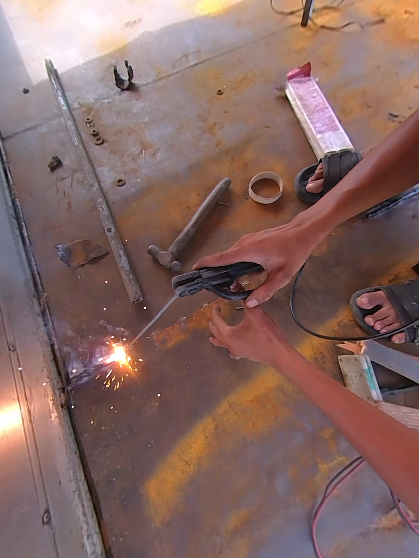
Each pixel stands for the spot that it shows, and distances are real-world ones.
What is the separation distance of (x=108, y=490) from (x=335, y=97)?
1107 mm

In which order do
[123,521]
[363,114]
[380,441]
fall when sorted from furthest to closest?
1. [363,114]
2. [123,521]
3. [380,441]

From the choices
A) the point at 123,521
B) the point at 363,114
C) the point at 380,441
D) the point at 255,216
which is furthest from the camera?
the point at 363,114

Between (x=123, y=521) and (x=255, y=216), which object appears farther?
(x=255, y=216)

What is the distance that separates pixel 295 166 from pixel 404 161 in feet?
1.12

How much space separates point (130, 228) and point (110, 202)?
104 mm

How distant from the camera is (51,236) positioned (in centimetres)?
50.9

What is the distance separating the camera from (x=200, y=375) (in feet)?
1.28

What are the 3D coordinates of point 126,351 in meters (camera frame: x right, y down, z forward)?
(-0.169, 0.148, 0.409)

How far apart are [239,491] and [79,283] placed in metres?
0.51

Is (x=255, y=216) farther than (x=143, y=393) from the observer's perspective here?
Yes

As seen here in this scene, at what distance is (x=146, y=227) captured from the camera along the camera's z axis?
51.3cm

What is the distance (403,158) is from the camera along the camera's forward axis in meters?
0.26

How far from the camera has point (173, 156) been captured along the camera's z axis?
57.1 cm

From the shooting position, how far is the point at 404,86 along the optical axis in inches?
24.78

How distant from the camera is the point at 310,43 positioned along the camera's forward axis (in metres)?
0.70

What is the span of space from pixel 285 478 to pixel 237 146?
75.4 cm

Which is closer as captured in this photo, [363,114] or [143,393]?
[143,393]

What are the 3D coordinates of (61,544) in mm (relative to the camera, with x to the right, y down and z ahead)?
(-208, 373, 281)

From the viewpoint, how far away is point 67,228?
0.51 metres

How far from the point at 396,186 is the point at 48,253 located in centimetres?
69.2

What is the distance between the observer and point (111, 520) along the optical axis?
326mm

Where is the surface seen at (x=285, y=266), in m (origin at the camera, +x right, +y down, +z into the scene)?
(0.098, -0.017, 0.257)
